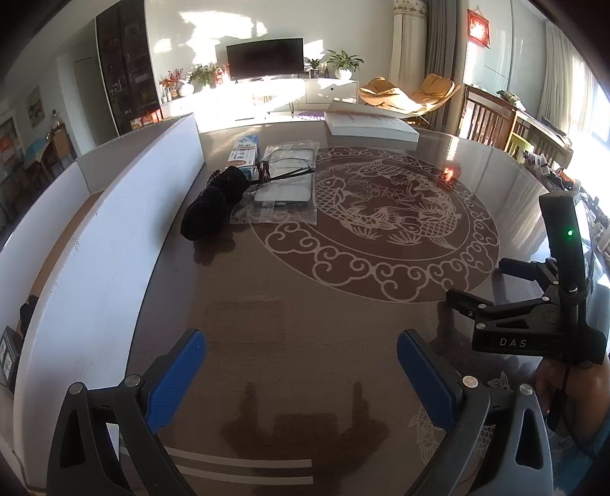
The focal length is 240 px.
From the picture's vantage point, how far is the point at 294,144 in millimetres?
364

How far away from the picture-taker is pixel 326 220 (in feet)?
0.827

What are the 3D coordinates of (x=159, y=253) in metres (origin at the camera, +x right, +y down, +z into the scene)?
(-0.157, -0.012, 0.229)

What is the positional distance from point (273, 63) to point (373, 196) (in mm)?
2944

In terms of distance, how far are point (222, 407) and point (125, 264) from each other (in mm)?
143

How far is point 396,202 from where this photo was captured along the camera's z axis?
0.274m

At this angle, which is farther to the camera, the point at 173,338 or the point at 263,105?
the point at 263,105

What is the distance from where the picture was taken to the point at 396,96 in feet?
4.672

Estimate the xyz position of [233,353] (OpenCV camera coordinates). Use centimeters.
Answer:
(-4.9, 6.6, 16.1)

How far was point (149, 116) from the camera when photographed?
2.046 meters

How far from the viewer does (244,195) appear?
0.899 ft

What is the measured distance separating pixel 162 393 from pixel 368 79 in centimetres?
326.2

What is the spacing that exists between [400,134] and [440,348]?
0.454 metres

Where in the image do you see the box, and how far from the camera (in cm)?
[126,213], 16.5 cm

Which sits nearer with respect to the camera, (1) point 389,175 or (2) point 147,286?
(2) point 147,286

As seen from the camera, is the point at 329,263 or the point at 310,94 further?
the point at 310,94

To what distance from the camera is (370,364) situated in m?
0.153

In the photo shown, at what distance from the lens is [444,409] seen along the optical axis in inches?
2.23

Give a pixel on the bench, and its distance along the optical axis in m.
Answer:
(289, 290), 0.196 m
